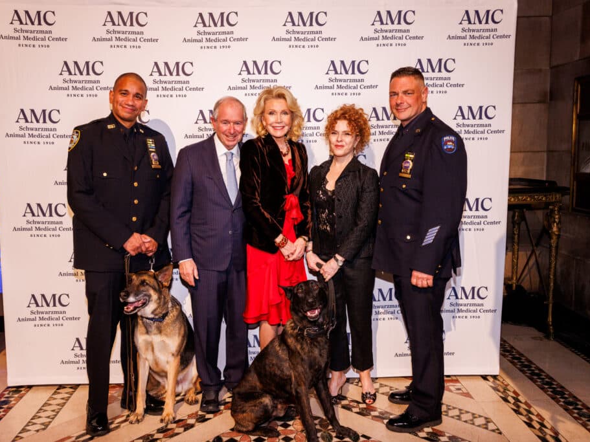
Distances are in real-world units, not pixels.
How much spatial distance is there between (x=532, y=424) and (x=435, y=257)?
49.3 inches

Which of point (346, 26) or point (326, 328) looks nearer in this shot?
point (326, 328)

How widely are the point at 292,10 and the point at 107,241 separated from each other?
1989 mm

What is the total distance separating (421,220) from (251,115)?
58.5 inches

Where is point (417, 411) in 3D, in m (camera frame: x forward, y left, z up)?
(3.13, -0.73, -1.13)

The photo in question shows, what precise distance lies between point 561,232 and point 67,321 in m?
4.74

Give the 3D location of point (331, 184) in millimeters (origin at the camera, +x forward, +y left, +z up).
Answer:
(3254, -228, 224)

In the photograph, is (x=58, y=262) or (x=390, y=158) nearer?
(x=390, y=158)

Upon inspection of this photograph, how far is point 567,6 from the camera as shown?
529 centimetres

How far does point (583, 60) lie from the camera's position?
5.08 meters

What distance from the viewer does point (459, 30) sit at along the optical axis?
369 centimetres

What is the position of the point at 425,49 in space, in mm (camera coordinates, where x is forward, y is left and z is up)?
(3701, -917, 1203)

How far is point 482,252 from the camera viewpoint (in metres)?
3.87

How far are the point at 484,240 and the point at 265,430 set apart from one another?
2060 millimetres

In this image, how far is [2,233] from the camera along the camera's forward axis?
369 centimetres

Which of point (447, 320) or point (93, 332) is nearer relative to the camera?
point (93, 332)

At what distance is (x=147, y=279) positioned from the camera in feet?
10.1

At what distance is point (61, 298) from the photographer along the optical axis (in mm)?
3794

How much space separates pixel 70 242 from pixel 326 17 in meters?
2.40

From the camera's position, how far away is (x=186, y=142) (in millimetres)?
3731

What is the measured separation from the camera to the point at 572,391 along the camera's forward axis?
3604mm
